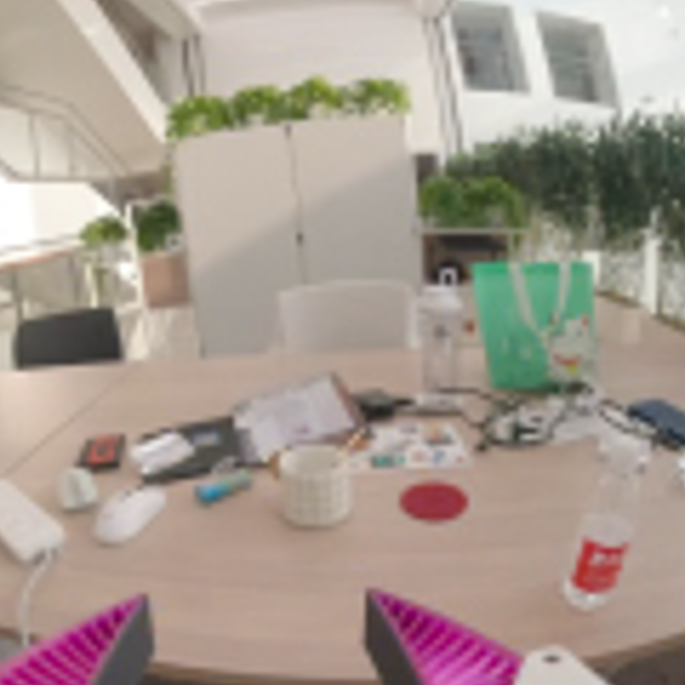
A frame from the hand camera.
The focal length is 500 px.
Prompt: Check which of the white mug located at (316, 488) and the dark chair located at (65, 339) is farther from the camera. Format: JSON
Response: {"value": "dark chair"}

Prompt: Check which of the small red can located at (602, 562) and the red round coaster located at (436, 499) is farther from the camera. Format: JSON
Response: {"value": "red round coaster"}

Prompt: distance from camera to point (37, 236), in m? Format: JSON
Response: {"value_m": 4.320}

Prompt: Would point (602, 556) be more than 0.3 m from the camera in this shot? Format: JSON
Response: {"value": true}

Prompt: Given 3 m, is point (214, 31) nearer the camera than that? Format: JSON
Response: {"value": false}

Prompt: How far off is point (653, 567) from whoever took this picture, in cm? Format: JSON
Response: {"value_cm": 43.5}

